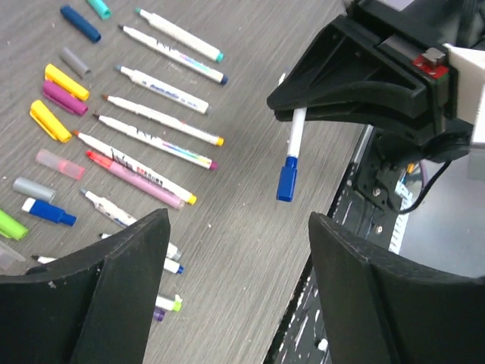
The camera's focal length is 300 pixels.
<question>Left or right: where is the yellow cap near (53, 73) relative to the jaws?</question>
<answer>left</answer>
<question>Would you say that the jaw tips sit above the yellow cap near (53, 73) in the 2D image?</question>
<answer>no</answer>
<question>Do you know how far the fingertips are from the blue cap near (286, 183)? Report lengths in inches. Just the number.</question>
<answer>3.1</answer>
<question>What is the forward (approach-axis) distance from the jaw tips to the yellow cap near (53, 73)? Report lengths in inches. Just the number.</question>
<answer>6.9</answer>
